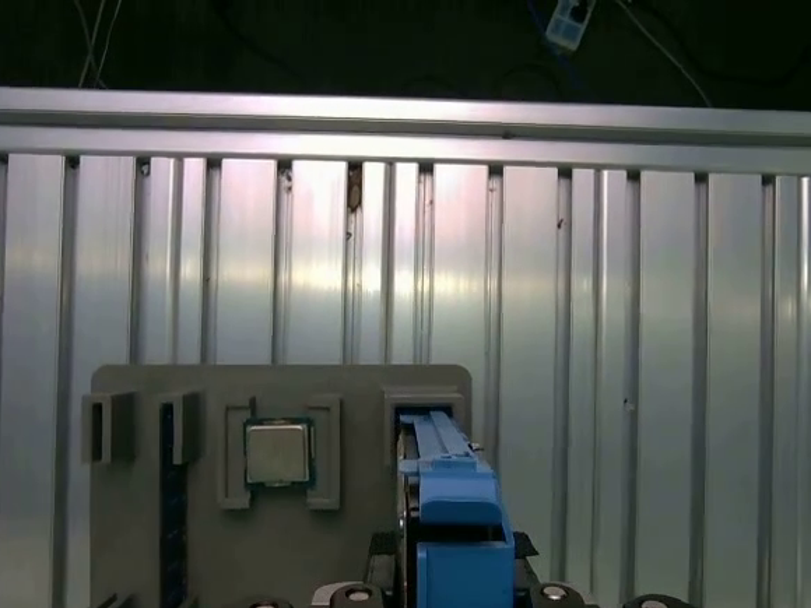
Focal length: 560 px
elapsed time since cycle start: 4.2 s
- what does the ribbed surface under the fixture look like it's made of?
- It looks like bare metal, probably aluminium.
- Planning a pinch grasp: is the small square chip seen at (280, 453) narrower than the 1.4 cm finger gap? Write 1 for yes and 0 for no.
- 0
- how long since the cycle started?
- 4.2 s
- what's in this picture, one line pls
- A wrist-camera style view of a blue tool reaching over a grey fixture that holds a silver-topped chip, on a ribbed metal table.
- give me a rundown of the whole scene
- A grey fixture plate sits on a ribbed silver metal surface, holding a square chip with a silver top between two brackets. A blue and black gripper-like tool reaches in from the bottom edge, with its tip at a slot on the plate's right side. Beyond the metal surface it's dark, with a few loose cables and a pale object near the top.
